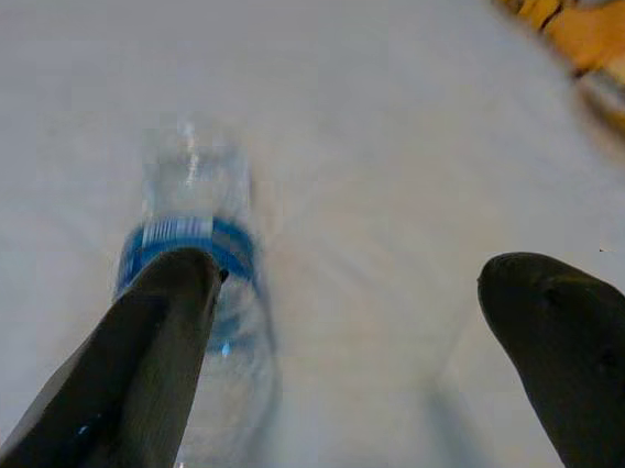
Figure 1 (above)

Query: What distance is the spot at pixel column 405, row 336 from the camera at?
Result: It's 215 millimeters away.
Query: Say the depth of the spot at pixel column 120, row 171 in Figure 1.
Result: The spot at pixel column 120, row 171 in Figure 1 sits about 279 millimeters away.
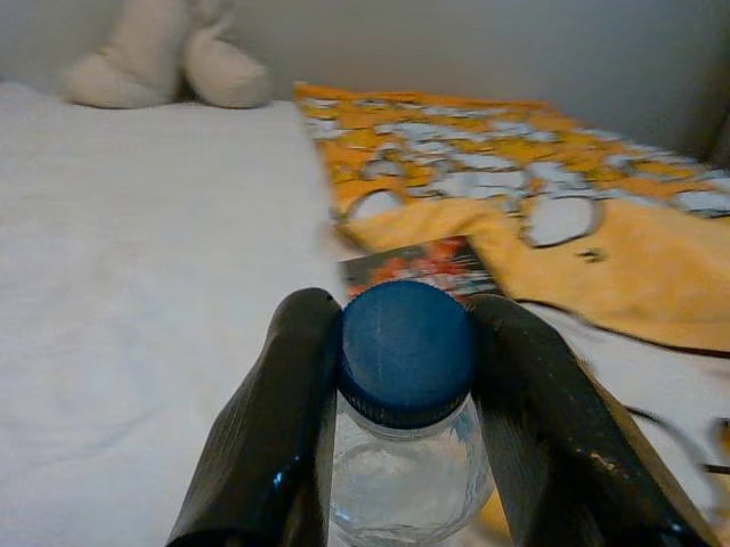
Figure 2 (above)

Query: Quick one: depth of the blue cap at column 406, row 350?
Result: Somewhere near 85 millimeters.
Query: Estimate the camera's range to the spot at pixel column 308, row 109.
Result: It's 1053 millimeters away.
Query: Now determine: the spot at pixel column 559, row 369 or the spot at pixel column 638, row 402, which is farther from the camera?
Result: Looks like the spot at pixel column 638, row 402.
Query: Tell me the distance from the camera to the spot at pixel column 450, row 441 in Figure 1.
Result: Depth: 185 millimeters.
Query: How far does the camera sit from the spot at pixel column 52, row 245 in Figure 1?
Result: The depth is 243 millimeters.
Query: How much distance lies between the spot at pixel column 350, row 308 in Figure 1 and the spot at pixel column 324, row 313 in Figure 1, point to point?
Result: Estimated: 14 millimeters.
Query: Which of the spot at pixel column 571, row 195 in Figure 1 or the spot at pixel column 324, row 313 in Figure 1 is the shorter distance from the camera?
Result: the spot at pixel column 324, row 313 in Figure 1
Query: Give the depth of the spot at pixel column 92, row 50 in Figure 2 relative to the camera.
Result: 1131 millimeters, roughly.
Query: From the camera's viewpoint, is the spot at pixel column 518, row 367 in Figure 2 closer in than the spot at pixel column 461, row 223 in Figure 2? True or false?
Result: True
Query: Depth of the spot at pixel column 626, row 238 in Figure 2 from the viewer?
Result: It's 432 millimeters away.
